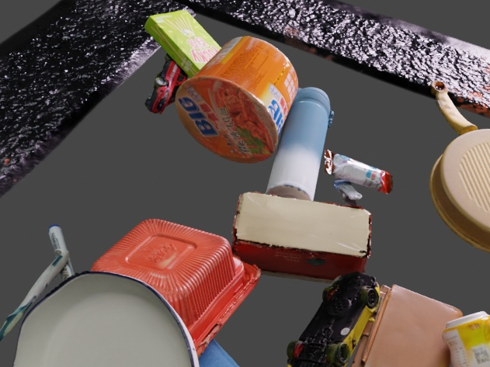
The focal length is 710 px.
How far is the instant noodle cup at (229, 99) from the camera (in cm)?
97.1
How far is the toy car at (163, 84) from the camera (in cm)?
105.8
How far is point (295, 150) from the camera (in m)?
0.953
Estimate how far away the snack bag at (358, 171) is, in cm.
98.2
